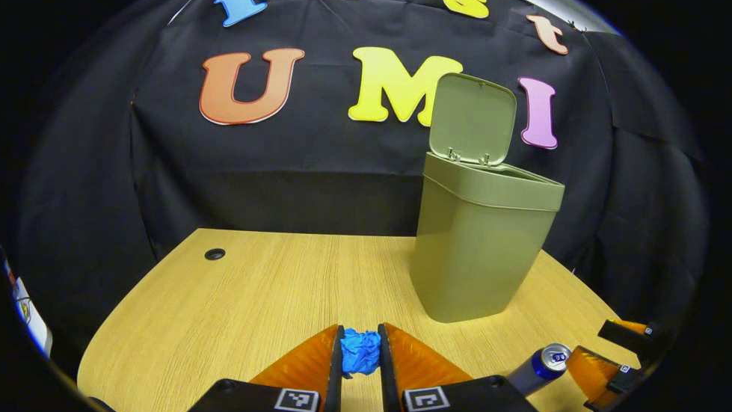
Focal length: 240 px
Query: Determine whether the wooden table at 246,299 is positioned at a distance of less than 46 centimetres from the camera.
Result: Yes.
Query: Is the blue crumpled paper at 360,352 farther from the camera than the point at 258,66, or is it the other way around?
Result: I'd go with the point at 258,66.
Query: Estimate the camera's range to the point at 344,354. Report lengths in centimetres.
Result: It's roughly 9.9 centimetres from the lens.
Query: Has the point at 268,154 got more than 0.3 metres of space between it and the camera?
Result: Yes.
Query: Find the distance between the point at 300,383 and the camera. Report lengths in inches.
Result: Estimated at 2.5 inches.
